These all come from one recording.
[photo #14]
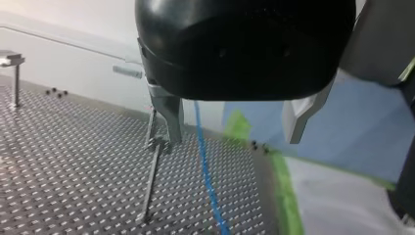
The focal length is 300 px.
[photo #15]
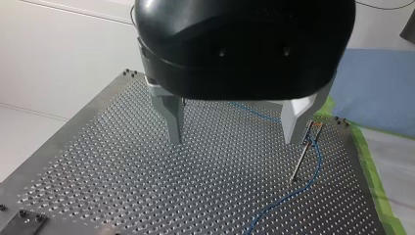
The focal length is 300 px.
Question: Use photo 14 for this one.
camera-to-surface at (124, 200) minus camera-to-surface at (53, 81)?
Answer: -31.5in

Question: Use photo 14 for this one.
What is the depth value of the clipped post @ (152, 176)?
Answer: 15.2in

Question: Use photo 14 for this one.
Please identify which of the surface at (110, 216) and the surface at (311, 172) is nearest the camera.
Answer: the surface at (110, 216)

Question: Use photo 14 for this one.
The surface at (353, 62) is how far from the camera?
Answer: 48.5in

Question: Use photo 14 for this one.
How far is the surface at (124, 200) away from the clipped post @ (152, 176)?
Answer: 3.2in

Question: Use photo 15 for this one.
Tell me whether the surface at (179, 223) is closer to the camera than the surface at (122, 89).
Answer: yes

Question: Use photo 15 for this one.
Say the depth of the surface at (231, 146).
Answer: 31.8in

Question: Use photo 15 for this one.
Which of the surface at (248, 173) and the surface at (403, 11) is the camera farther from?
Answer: the surface at (403, 11)

